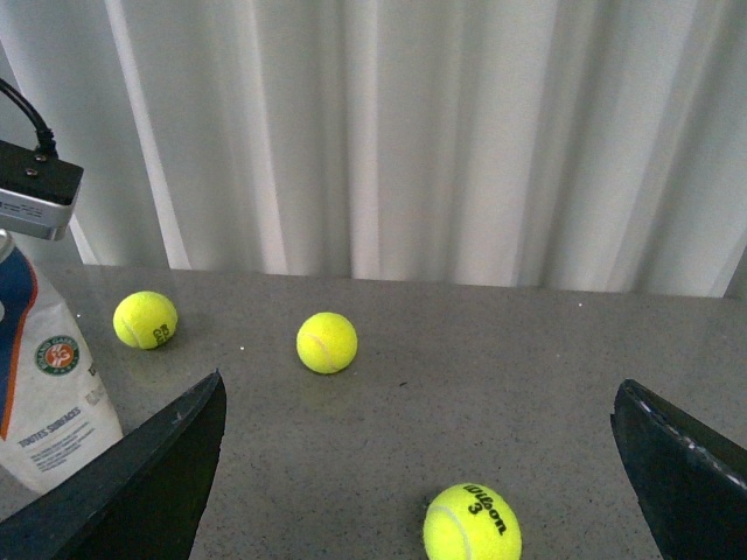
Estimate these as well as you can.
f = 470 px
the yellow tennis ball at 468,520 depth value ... 12.2in.
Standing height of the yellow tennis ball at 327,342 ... 2.5in.
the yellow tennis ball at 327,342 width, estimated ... 2.6in.
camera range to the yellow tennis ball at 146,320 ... 21.3in.
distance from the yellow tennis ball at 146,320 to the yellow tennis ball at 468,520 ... 16.5in.
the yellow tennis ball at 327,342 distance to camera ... 19.8in.
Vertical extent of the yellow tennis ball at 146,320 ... 2.5in.
